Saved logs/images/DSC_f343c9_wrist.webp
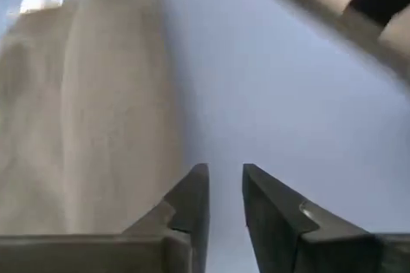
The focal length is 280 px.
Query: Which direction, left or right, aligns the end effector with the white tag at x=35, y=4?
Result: left
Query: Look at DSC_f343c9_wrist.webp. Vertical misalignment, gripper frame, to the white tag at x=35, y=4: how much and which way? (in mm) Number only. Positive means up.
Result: 77
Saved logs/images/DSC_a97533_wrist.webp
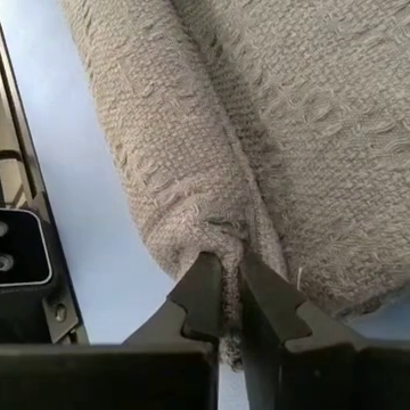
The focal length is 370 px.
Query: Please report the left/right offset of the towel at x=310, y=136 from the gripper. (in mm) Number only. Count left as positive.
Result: -31
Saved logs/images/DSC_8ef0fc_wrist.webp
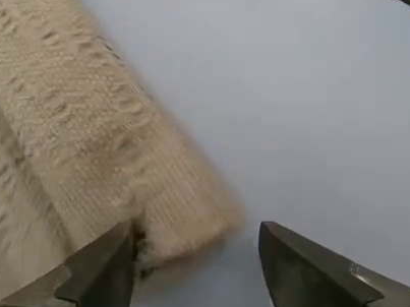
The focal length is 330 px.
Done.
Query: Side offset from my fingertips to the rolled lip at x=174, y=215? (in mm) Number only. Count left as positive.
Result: 8
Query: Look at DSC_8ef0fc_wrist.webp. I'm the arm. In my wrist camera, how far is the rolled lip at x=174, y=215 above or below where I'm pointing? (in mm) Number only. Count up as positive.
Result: 7
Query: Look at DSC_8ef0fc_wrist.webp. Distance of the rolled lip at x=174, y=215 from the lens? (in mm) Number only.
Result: 110
